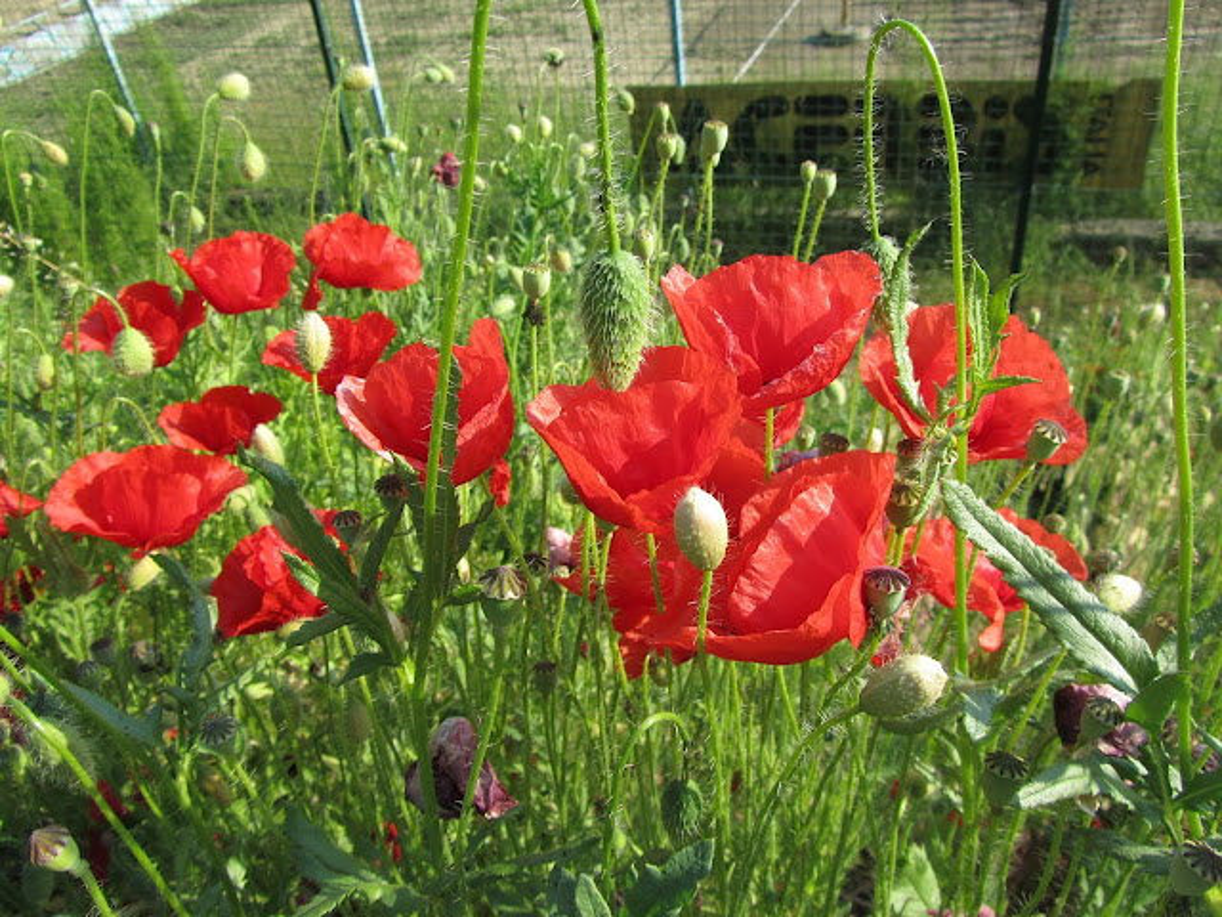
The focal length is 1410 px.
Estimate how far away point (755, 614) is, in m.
0.272
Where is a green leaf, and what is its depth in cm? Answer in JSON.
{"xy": [1054, 595], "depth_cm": 27.2}
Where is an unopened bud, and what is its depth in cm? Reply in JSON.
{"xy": [904, 686], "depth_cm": 26.4}
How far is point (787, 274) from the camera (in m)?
0.306
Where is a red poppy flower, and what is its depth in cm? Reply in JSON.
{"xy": [764, 570], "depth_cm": 26.9}
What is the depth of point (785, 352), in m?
0.307
